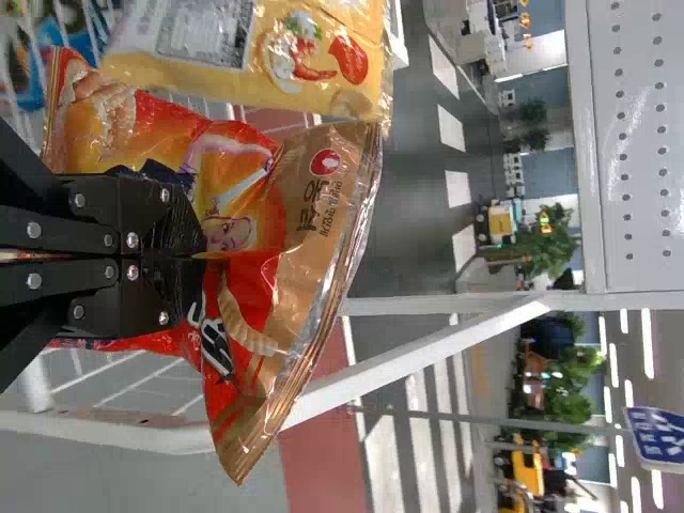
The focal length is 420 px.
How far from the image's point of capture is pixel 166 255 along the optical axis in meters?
0.151

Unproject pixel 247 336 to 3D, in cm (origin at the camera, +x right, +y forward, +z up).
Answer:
(-4.0, 16.8, -3.3)

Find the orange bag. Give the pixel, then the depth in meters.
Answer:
(251, 213), 0.198 meters

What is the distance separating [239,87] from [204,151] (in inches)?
5.56

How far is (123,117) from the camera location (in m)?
0.218

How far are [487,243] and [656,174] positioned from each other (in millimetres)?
7008

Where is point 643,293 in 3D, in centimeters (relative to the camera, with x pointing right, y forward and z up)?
(23.2, 32.6, -3.1)

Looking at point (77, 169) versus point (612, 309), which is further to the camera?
point (612, 309)

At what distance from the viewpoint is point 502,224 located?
22.511 feet

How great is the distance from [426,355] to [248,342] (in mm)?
134

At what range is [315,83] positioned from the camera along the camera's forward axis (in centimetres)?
33.1

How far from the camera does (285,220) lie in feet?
0.603

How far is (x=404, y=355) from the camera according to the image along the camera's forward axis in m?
0.256

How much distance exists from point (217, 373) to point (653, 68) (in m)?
0.335

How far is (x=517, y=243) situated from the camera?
6.821 meters

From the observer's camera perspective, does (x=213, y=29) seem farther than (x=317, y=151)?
Yes

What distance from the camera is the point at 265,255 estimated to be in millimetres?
169

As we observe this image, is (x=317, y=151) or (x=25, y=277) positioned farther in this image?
(x=317, y=151)
